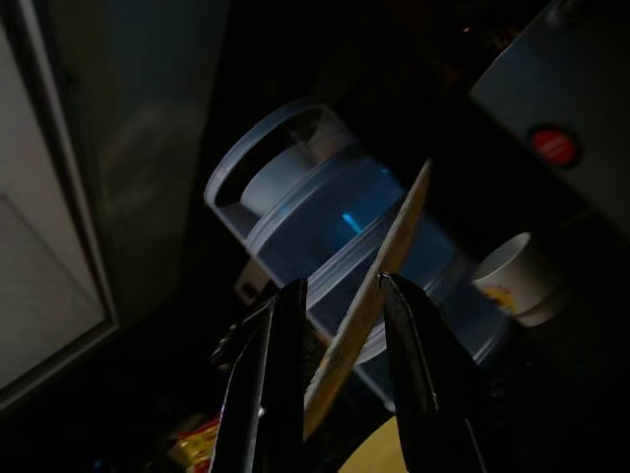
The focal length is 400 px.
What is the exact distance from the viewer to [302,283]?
10.7 cm

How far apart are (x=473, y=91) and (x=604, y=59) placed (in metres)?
0.086

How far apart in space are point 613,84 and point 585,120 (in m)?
0.028

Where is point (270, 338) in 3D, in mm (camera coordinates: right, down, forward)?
(-9, 23, 84)

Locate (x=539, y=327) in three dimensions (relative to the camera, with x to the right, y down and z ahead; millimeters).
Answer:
(257, 113, 452)

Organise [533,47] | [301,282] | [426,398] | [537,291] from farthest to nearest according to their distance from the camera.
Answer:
[537,291] > [533,47] > [301,282] > [426,398]

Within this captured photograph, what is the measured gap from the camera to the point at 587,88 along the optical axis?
285 mm

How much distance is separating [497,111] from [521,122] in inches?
0.79

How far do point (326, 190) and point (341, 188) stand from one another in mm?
24

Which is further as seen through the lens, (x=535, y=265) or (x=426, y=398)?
(x=535, y=265)

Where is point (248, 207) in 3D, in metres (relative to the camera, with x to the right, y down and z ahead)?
(-0.096, -0.031, 0.582)

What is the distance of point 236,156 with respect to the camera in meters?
0.539

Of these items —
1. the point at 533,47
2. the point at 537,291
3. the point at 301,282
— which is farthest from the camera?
the point at 537,291

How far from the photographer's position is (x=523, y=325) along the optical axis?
0.479 meters

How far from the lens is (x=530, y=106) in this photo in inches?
12.01

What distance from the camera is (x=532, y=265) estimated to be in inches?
17.36

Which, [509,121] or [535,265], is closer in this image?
[509,121]

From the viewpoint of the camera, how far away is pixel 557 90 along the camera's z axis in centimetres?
29.2

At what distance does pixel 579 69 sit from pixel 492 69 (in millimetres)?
57

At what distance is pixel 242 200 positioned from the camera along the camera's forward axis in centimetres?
56.8

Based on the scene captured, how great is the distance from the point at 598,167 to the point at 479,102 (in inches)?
3.96

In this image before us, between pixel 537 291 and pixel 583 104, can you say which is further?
pixel 537 291

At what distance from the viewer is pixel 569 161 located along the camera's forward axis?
310 millimetres
